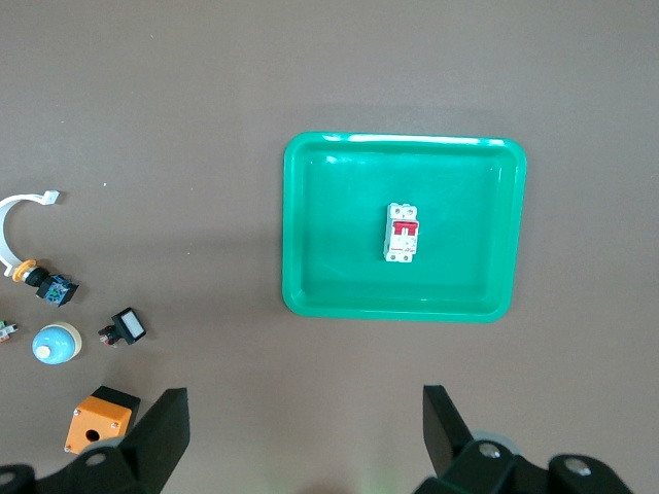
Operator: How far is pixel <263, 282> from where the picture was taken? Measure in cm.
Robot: 60.8 centimeters
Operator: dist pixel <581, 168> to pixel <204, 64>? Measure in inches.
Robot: 21.7 inches
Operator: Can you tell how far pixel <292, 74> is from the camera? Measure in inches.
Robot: 21.7 inches
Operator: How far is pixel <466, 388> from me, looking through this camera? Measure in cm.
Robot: 63.1 centimeters
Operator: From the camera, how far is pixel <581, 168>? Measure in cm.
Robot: 56.3 centimeters
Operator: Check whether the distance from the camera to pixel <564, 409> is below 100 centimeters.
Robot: Yes
